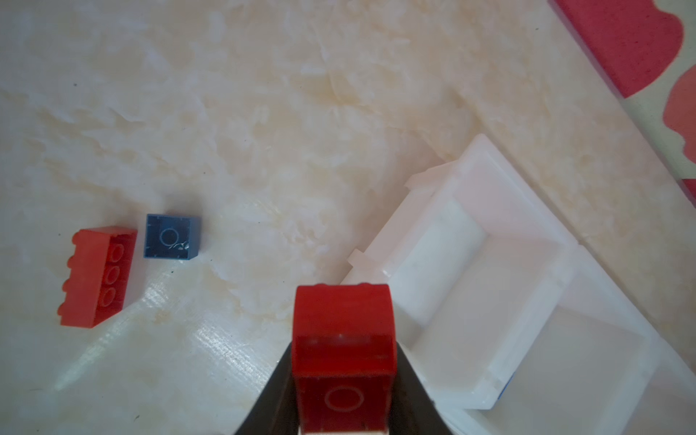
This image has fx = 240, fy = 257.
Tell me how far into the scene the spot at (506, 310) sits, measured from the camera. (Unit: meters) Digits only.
0.196

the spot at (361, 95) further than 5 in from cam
yes

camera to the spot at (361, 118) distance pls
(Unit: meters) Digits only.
0.241

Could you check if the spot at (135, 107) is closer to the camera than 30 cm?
yes

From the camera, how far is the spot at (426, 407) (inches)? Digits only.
2.4

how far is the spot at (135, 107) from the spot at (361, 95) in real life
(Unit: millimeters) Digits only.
198

